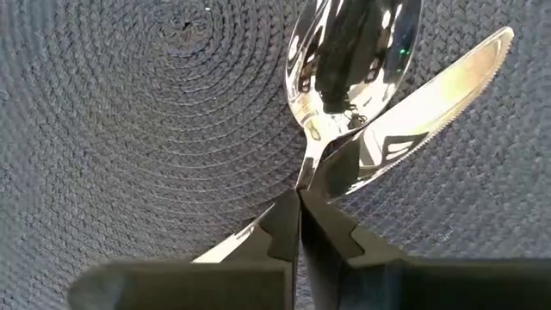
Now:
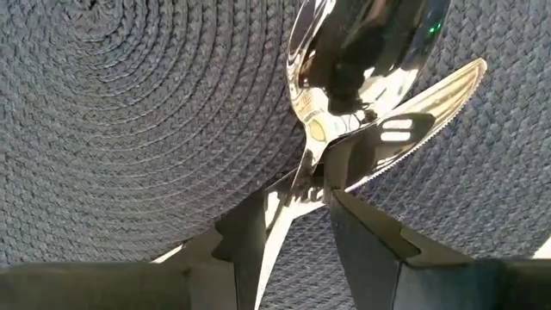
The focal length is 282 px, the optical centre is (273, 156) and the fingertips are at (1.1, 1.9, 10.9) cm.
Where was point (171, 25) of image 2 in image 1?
[253, 48]
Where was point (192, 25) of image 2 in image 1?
[272, 49]
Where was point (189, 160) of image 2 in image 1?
[253, 168]
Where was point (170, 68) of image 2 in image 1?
[246, 85]
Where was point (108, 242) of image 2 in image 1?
[163, 240]
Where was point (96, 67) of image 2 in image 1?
[180, 79]
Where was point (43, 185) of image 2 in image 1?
[112, 181]
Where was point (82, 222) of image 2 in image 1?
[142, 218]
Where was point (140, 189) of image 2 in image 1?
[202, 192]
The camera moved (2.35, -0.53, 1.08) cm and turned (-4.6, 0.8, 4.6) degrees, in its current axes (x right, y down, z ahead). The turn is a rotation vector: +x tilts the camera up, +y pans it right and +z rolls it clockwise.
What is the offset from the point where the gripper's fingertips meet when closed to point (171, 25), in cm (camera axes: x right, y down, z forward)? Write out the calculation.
Match in image 1: (253, 48)
Lens distortion: small
Corrected for the turn = (253, 48) rotated by (4.6, -0.8, -4.6) degrees = (238, 23)
Disparity in x = 238 − 171 = 67 px
Pixels from centre = 238 − 273 = -35 px
Depth = (focal length × move right − pixels from centre × move ahead) ÷ disparity = (282 × 2.35 − (-35) × 1.08) ÷ 67 = (662.7 − (-37.8)) ÷ 67 = 700.5 ÷ 67 = 10.5 cm
Right of the camera = (x − centre x) × depth ÷ focal length = (171 − 273) × 10.5 ÷ 282 = -3.8 cm
Down from the camera = (y − centre y) × depth ÷ focal length = (25 − 156) × 10.5 ÷ 282 = -4.9 cm
Offset = (right, down, depth) − fingertips = (-3.8, -4.9, 10.5) − (1.1, 1.9, 10.9) = (-4.9, -6.8, -0.4) cm
Between the fingers? no
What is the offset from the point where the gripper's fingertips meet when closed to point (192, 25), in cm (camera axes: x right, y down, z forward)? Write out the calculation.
Match in image 1: (272, 49)
Lens distortion: small
Corrected for the turn = (272, 49) rotated by (4.6, -0.8, -4.6) degrees = (258, 23)
Disparity in x = 258 − 192 = 66 px
Pixels from centre = 258 − 273 = -15 px
Depth = (focal length × move right − pixels from centre × move ahead) ÷ disparity = (282 × 2.35 − (-15) × 1.08) ÷ 66 = (662.7 − (-16.2)) ÷ 66 = 678.9 ÷ 66 = 10.3 cm
Right of the camera = (x − centre x) × depth ÷ focal length = (192 − 273) × 10.3 ÷ 282 = -3.0 cm
Down from the camera = (y − centre y) × depth ÷ focal length = (25 − 156) × 10.3 ÷ 282 = -4.8 cm
Offset = (right, down, depth) − fingertips = (-3.0, -4.8, 10.3) − (1.1, 1.9, 10.9) = (-4.1, -6.7, -0.6) cm
Between the fingers? no
